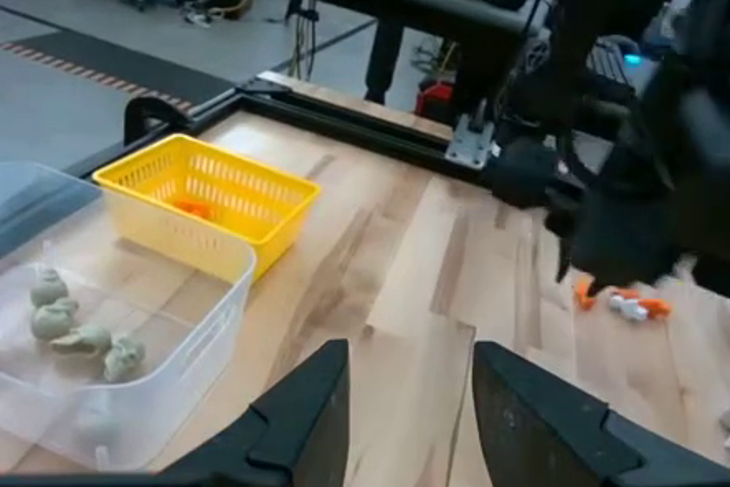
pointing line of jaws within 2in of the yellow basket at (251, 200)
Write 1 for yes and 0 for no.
0
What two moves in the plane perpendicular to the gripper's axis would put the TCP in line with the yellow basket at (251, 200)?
0.116m left / 0.052m down
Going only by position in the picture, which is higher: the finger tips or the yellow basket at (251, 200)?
the yellow basket at (251, 200)
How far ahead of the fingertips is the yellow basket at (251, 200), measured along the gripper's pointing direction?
about 0.389m
